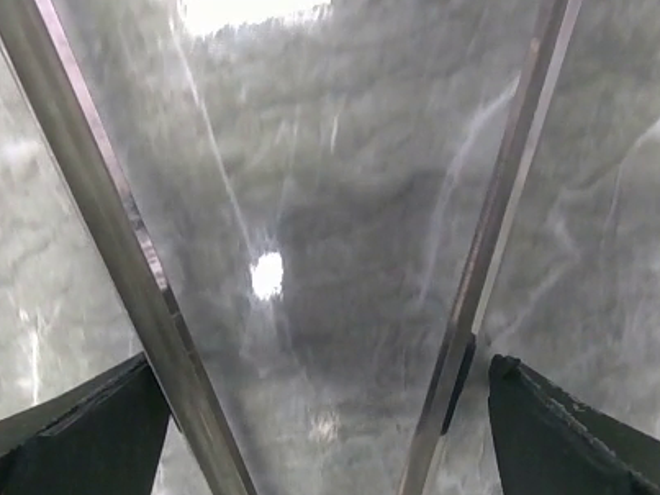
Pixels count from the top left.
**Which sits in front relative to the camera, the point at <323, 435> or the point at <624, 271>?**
the point at <624, 271>

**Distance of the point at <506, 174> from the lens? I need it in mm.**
approximately 135 millimeters

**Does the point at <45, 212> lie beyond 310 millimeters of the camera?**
no

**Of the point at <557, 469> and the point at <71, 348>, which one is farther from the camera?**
the point at <71, 348>

